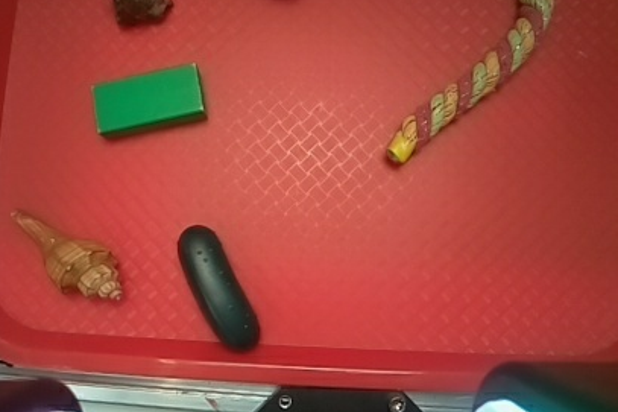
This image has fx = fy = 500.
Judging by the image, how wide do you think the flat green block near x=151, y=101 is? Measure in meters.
~0.030 m
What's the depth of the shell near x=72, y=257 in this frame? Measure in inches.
~10.2 in
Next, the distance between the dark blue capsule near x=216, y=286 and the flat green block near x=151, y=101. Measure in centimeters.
~11.0 cm
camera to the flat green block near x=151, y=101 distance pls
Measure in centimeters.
~27.8 cm
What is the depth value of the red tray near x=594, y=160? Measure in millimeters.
~286 mm
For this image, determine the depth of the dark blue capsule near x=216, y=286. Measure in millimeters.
~258 mm
